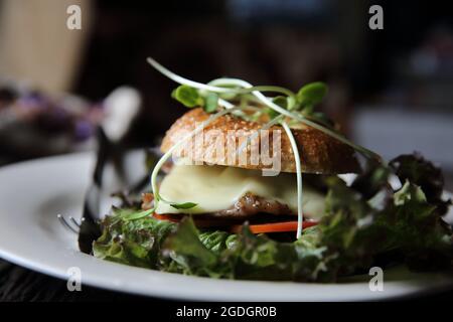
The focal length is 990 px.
Prompt: How much length does the melted cheese have? Tell me briefly.
Response: Estimated 8.6cm.

Prompt: How far is the melted cheese located at column 233, row 189 located from the sesame seed bun located at column 238, row 132? Tell me briefly.
Response: About 3.3cm apart.

Prompt: How long would the sesame seed bun located at column 238, row 132 be if I held it up to a ruler? Tell me briefly.
Response: close to 10.0cm

